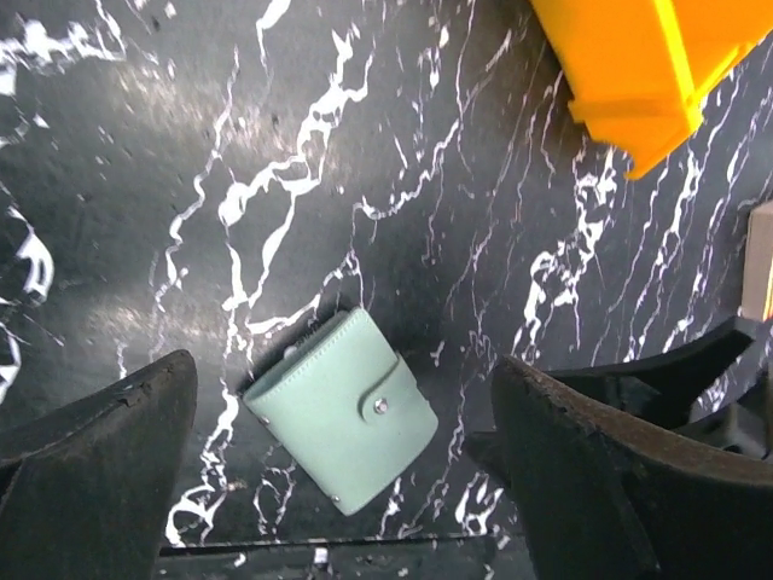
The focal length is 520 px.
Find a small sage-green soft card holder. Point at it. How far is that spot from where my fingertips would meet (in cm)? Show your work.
Where the fingertips would meet: pixel (342, 357), depth: about 14.9 cm
Small sage-green soft card holder: pixel (339, 405), depth: about 28.5 cm
Ahead = object depth - fingertip depth = 28.5 - 14.9 = 13.6 cm
Right of the fingertips: about -0.3 cm
Down from the fingertips: about 4.2 cm
Straight-line distance = sqrt(ahead^2 + right^2 + down^2) = sqrt(13.6^2 + (-0.3)^2 + 4.2^2) = 14.2 cm
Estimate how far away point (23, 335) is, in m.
0.222
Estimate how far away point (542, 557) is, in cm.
10.6
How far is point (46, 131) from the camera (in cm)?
20.9
